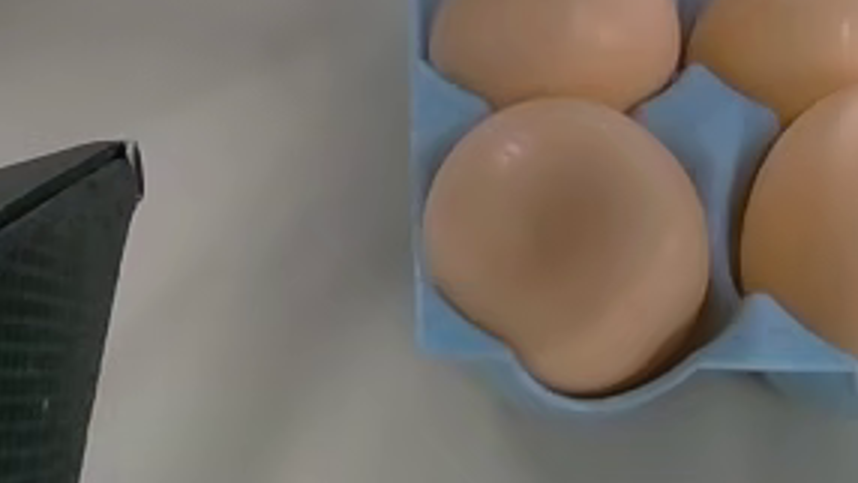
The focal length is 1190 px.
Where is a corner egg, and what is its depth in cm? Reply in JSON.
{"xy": [568, 241], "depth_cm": 16.1}
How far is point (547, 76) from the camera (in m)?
0.19
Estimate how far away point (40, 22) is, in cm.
24.3
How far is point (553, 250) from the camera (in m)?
0.16
